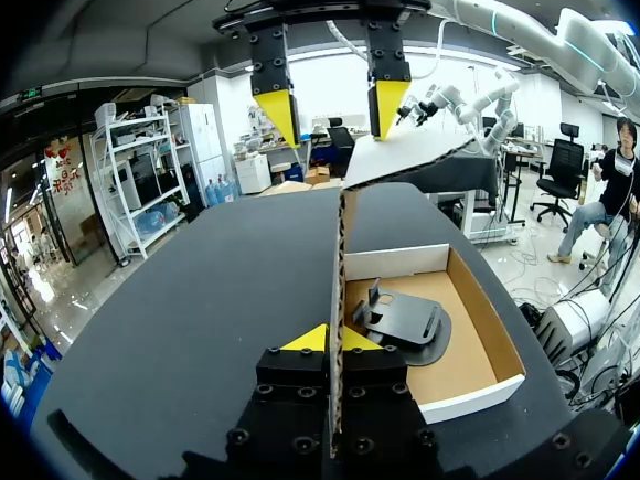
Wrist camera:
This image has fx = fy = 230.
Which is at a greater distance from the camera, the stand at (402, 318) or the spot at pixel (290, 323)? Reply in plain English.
Measured from the camera, the farther of the stand at (402, 318) and the spot at pixel (290, 323) is the spot at pixel (290, 323).
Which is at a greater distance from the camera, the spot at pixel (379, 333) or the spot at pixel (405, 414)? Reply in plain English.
Measured from the camera, the farther of the spot at pixel (379, 333) and the spot at pixel (405, 414) is the spot at pixel (379, 333).
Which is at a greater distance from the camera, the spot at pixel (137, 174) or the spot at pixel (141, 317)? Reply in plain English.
Measured from the camera, the farther of the spot at pixel (137, 174) and the spot at pixel (141, 317) is the spot at pixel (137, 174).
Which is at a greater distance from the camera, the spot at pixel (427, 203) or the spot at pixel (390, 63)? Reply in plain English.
Measured from the camera, the farther of the spot at pixel (427, 203) and the spot at pixel (390, 63) is the spot at pixel (427, 203).
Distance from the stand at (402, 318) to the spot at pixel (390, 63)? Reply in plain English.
As the crow flies, the spot at pixel (390, 63) to the stand at (402, 318) is 8.1 in.
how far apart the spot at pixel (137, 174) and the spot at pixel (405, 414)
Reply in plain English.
Measured in 3D, the distance from the spot at pixel (137, 174) to the spot at pixel (405, 414) is 133.9 in.
